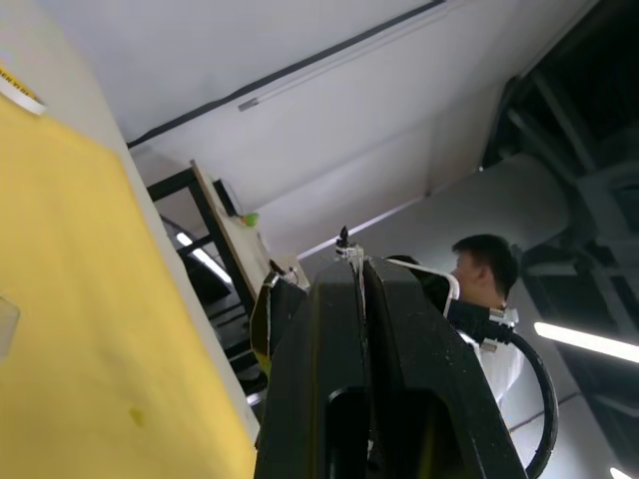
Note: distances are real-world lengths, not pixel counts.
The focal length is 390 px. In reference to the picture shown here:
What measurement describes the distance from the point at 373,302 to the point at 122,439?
30.9 centimetres

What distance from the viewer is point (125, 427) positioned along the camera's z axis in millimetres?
309

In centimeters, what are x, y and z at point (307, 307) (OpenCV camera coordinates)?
(-0.2, 1.5, 7.7)

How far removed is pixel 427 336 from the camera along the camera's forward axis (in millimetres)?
65

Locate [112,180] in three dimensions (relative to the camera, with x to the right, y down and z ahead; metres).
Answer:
(-0.298, -0.077, 0.574)

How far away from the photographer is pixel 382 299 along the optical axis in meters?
0.073

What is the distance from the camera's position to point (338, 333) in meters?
0.064

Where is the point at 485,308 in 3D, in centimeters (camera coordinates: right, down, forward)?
(8.0, 3.5, 18.0)

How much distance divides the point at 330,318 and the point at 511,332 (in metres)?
0.140

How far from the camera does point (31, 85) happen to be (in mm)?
481

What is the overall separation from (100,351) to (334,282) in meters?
0.327

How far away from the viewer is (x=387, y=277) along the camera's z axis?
0.259 ft

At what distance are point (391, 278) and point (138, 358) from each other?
1.241 ft

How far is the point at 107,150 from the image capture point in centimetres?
62.2

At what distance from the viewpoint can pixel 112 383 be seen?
0.322 meters

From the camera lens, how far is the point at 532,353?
17.6 cm
